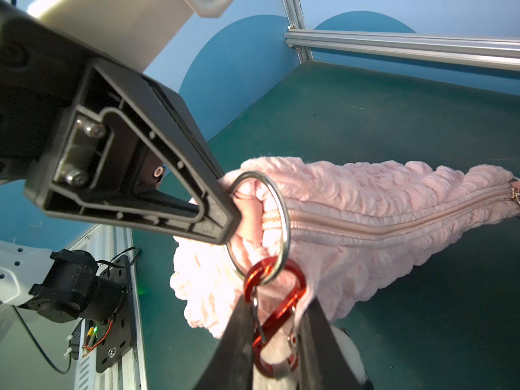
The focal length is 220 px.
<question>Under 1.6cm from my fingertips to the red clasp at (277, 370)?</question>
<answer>no</answer>
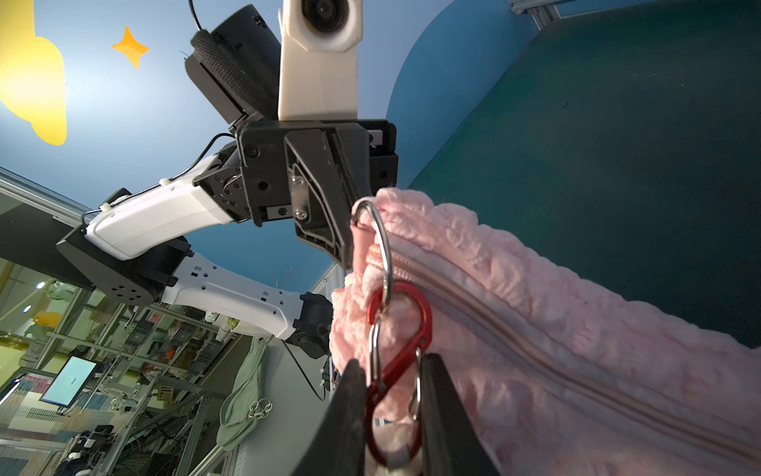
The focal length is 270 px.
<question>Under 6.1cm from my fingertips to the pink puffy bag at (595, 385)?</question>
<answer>no</answer>
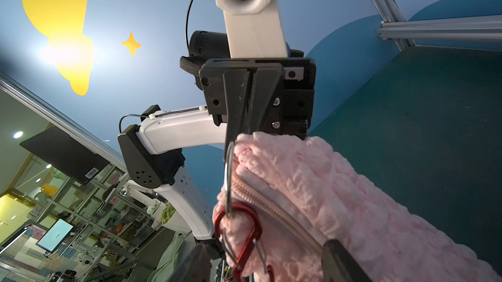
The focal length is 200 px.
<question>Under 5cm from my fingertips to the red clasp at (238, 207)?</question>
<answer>yes</answer>
